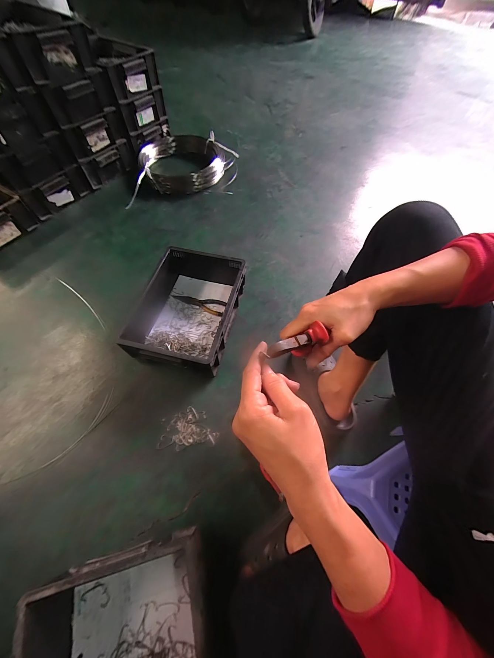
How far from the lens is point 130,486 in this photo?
0.526m

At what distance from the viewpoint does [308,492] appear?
0.177 metres

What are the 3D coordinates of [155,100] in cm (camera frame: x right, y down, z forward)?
(-40.8, -101.6, 107.6)

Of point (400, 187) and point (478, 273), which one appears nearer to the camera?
point (478, 273)

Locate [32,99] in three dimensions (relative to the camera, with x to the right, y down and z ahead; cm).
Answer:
(-67.9, -72.8, 76.7)

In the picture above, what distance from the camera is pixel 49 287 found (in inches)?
31.44

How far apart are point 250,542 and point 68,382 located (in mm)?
577

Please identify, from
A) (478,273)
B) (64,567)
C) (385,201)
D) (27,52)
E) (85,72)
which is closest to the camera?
(478,273)

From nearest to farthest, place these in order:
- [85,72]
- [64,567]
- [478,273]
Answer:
[478,273], [64,567], [85,72]

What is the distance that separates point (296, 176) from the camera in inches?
44.31

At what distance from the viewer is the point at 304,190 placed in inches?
42.14

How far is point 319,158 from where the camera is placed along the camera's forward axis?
1.205m

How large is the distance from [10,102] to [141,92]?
510 millimetres

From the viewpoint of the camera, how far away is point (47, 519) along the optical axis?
49.9 centimetres

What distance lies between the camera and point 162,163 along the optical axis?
1.160m

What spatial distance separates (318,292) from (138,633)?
0.845 m

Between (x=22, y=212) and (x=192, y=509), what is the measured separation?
1.132 metres

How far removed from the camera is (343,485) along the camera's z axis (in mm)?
472

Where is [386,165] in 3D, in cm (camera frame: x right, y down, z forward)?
(69.6, -81.8, 120.7)

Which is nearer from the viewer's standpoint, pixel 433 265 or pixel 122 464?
pixel 433 265

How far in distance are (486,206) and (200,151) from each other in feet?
5.533

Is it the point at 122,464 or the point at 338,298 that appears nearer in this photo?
the point at 338,298

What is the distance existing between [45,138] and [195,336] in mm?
899
